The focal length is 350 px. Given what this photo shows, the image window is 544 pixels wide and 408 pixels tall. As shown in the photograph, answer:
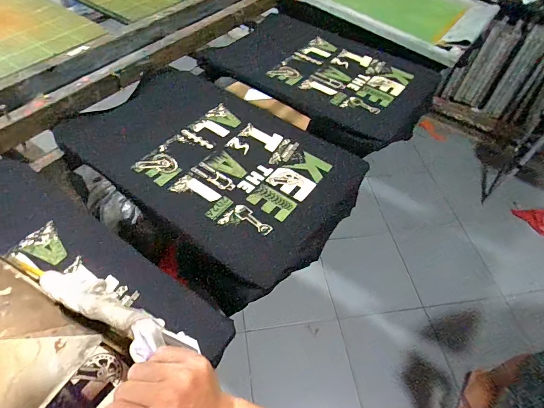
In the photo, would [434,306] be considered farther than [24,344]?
Yes

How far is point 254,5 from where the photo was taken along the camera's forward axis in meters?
1.260

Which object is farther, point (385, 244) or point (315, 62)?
point (385, 244)

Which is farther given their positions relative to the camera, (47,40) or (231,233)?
(47,40)

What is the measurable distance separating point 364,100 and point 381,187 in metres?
0.842

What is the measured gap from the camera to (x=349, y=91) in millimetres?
977

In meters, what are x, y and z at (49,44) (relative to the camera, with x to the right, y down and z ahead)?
(-0.685, -0.491, 1.080)

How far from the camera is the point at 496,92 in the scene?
2.227 m

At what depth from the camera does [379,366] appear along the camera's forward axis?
155.4cm

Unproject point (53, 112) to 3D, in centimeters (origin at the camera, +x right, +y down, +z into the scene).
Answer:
(-52.4, -21.9, 84.2)

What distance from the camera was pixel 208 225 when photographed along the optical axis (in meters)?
0.693

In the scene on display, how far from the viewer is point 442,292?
1.564 m

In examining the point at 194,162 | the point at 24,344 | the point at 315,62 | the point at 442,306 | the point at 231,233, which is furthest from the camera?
the point at 442,306

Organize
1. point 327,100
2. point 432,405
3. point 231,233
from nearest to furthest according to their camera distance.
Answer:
point 231,233, point 327,100, point 432,405

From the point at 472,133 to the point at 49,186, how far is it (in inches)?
89.39

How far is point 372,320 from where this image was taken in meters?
1.591

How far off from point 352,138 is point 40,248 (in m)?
0.711

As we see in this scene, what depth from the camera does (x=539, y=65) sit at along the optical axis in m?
1.846

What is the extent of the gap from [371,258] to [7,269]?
1.393 m

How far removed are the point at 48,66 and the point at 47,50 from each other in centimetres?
21.2

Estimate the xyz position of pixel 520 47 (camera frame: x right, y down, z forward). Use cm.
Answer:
(135.2, -85.0, 190.9)

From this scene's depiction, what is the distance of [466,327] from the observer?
1509mm

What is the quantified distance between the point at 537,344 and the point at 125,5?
78.13 inches
